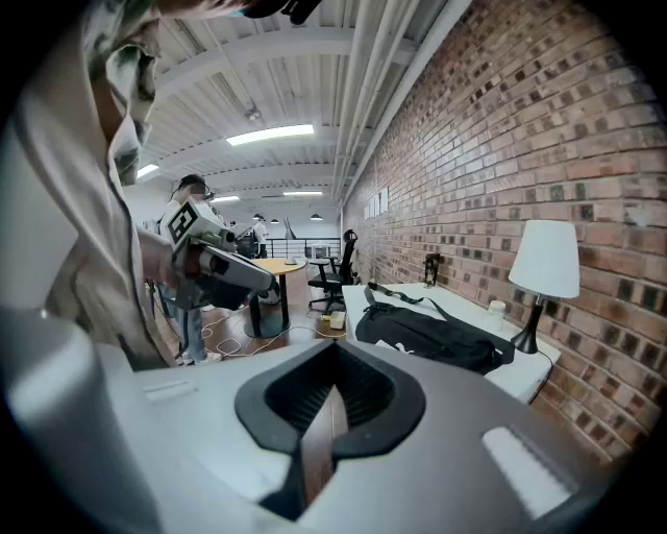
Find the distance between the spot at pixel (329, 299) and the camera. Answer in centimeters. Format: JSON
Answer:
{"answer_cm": 226.5}
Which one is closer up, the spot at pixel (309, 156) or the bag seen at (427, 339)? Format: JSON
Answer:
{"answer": "bag seen at (427, 339)"}
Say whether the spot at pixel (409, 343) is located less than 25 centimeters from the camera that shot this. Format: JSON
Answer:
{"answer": false}
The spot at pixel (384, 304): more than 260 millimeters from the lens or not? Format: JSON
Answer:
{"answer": true}
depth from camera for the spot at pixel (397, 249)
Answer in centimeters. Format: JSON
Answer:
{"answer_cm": 151.6}
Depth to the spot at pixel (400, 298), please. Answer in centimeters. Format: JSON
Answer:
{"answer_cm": 69.5}
